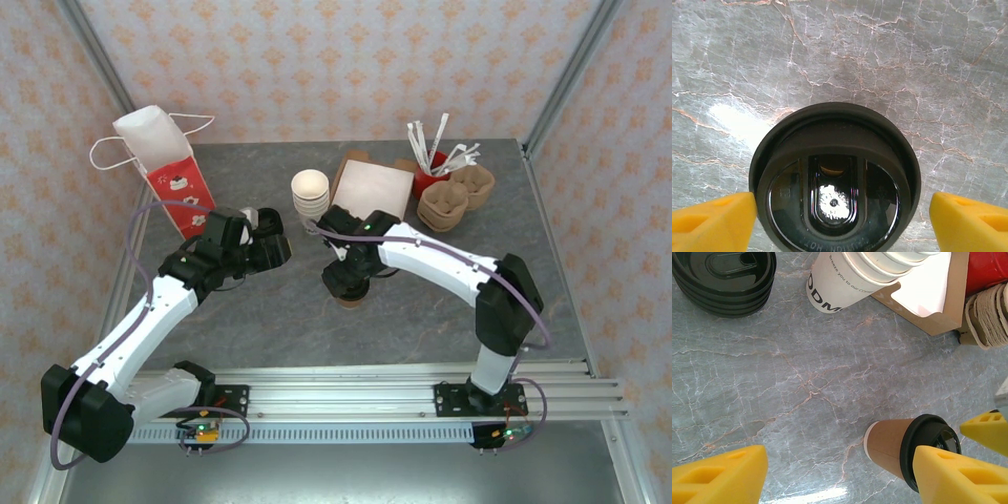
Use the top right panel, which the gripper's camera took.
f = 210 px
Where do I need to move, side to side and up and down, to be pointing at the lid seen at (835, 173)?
0.4 cm to the left, 0.9 cm up
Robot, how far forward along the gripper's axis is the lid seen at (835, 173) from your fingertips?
0.8 cm
